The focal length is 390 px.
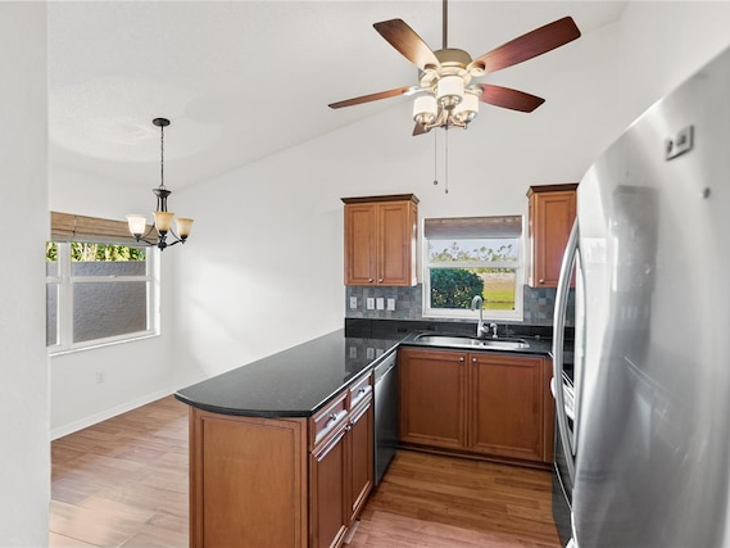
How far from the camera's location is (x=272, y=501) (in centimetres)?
169

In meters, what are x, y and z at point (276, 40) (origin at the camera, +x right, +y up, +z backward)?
(-0.59, 1.55, -2.57)

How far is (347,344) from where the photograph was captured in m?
3.19

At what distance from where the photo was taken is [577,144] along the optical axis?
11.1 feet

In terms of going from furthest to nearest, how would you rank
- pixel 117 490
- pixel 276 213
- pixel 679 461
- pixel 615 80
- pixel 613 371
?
pixel 276 213, pixel 615 80, pixel 117 490, pixel 613 371, pixel 679 461

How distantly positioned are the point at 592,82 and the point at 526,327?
7.31 ft

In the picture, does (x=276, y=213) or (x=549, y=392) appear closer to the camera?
(x=549, y=392)

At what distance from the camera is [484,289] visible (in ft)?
12.2

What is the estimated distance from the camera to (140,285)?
457 centimetres

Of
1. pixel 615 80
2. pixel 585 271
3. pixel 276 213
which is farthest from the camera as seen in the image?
pixel 276 213

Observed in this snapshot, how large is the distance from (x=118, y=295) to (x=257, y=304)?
1.49m

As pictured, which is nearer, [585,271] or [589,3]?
[585,271]

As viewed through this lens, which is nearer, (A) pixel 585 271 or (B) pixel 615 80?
(A) pixel 585 271

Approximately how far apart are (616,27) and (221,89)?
3323 mm

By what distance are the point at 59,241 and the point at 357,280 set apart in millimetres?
2764

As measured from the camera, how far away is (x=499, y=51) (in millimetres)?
1766

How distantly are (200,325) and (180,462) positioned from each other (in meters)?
1.90

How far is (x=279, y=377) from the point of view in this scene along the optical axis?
7.01ft

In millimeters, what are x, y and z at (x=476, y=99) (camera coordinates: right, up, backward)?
(586, 915, -2013)

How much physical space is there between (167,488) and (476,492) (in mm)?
2173

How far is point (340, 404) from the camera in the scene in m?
2.01

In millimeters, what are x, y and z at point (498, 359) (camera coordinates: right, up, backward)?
(1046, -673, -3002)

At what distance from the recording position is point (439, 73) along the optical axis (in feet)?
6.19
